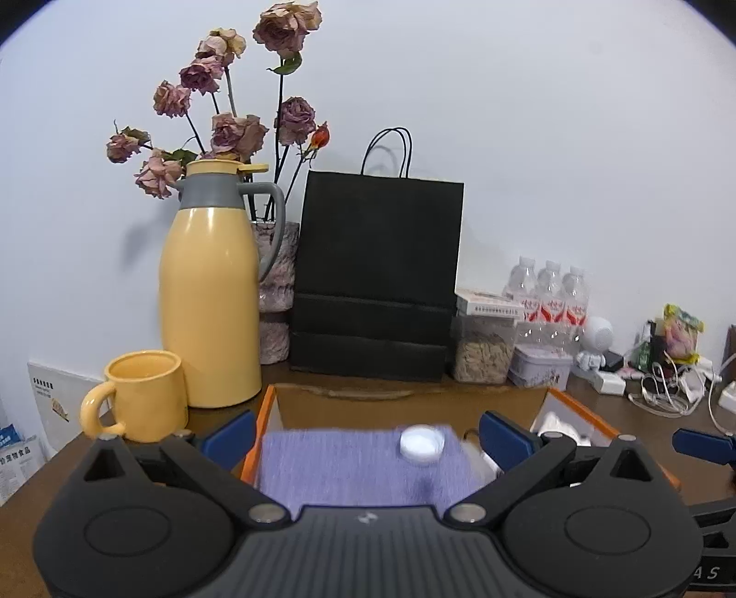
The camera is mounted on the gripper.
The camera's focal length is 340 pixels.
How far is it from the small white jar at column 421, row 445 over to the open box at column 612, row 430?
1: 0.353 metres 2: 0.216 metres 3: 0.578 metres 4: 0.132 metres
2: 0.216 metres
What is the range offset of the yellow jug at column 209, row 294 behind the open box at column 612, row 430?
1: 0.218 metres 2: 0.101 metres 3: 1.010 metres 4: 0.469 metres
2: 0.101 metres
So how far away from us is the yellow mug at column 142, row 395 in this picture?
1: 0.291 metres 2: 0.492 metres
1: 0.291 metres
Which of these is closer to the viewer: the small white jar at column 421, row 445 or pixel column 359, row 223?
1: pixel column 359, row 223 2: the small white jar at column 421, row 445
2: the small white jar at column 421, row 445
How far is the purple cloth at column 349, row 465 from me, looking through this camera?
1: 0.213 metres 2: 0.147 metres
1: 0.213 metres
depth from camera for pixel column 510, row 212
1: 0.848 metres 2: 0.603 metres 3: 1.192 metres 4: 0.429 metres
2: 0.603 metres
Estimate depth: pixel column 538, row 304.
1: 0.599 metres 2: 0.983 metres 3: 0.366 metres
1: 0.599 metres
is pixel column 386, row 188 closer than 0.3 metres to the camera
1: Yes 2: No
2: No
